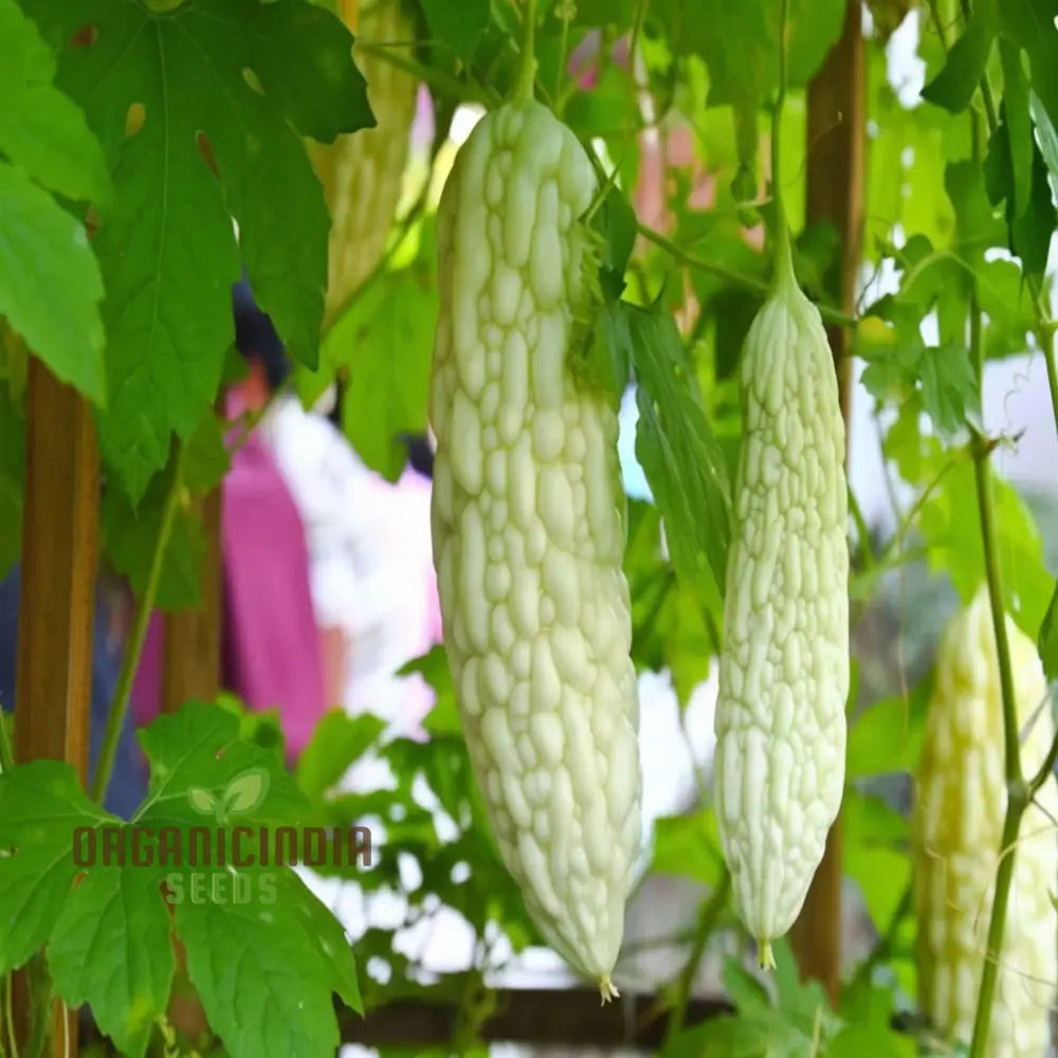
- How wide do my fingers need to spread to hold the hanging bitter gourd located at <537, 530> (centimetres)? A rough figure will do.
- 5 cm.
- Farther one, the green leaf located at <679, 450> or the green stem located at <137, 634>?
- The green stem.
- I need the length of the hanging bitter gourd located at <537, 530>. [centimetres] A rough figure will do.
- 24 cm.
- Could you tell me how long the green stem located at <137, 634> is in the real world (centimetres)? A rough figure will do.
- 12 cm.
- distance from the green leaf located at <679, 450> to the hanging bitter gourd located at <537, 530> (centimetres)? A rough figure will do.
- 5 cm.
